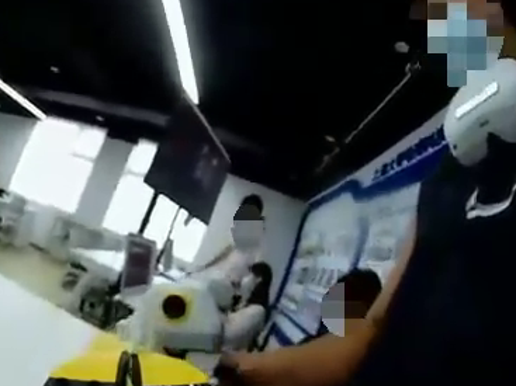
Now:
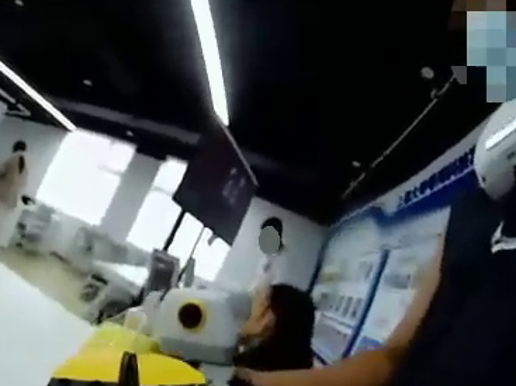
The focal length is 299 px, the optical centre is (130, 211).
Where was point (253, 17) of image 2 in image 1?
out of view
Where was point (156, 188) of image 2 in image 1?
[129, 172]
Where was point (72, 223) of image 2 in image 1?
[47, 213]
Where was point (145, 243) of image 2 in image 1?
[120, 227]
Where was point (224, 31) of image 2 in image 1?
[191, 12]
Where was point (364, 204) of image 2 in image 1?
[341, 178]
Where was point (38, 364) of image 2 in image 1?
[20, 361]
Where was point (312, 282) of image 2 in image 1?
[292, 257]
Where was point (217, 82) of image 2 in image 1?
[185, 62]
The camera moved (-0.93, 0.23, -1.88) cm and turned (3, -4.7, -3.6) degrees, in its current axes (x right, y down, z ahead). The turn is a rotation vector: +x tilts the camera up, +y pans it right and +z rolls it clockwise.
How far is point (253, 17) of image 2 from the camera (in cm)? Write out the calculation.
Same point in image 1: out of view, so can't triangulate
Depth ≈ 173.4 cm
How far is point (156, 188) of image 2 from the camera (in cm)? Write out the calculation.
Same point in image 1: (129, 172)
Lens distortion: small
Corrected for the turn = (129, 172) rotated by (-3, 4.7, 3.6) degrees = (155, 189)
Disparity in x = 155 − 156 = -1 px, too small to triangulate
Depth ≈ 521.0 cm
